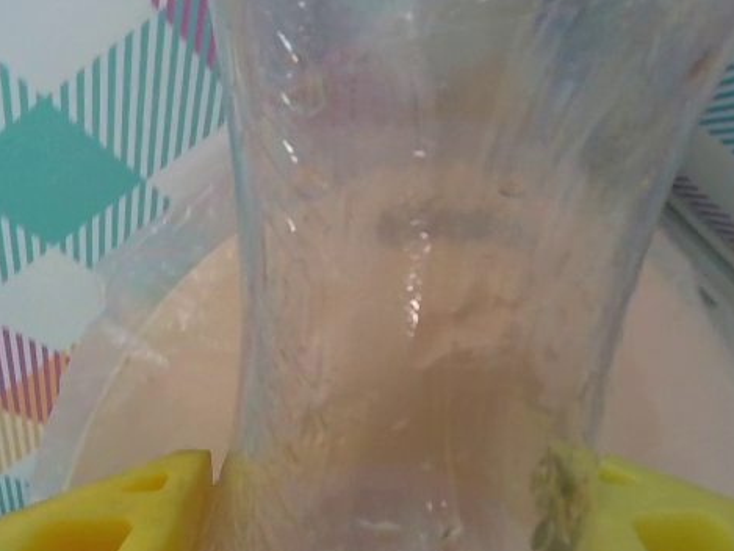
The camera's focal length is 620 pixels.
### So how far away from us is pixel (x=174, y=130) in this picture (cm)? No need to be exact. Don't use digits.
forty-one centimetres

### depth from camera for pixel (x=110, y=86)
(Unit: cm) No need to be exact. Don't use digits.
thirty-seven centimetres

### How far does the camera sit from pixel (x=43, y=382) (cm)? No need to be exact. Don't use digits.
fifty-four centimetres

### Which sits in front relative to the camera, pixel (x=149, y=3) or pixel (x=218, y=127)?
pixel (x=149, y=3)

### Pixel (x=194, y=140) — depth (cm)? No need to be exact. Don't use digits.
forty-two centimetres

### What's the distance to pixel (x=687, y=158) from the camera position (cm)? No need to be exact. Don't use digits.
fifty-one centimetres

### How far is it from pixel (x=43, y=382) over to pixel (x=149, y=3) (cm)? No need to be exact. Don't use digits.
thirty-six centimetres

